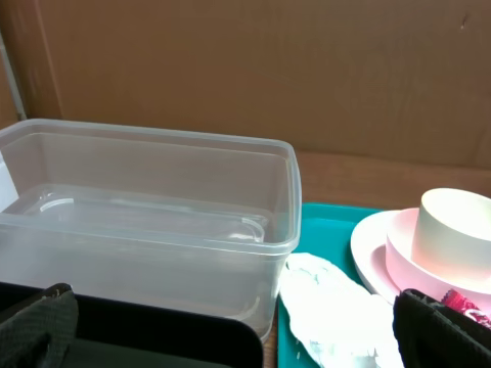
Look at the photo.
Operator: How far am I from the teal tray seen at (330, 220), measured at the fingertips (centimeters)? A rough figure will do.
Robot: 35 centimeters
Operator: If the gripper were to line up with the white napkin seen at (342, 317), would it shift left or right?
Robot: right
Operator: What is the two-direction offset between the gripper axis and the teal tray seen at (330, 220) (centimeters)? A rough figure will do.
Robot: 12 centimeters right, then 15 centimeters down
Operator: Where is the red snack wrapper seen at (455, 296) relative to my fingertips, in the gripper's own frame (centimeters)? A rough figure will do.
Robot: 17 centimeters right, then 12 centimeters down, then 12 centimeters forward
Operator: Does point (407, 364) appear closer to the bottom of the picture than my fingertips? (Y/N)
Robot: Y
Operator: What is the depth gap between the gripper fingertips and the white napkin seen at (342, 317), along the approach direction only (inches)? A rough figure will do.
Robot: 5 inches
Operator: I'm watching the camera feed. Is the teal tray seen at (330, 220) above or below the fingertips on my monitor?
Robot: above
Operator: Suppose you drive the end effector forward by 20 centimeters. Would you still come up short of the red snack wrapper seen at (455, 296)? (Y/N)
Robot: N
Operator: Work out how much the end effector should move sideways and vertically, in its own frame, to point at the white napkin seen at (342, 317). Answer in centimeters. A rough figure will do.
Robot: 8 centimeters right, then 14 centimeters down
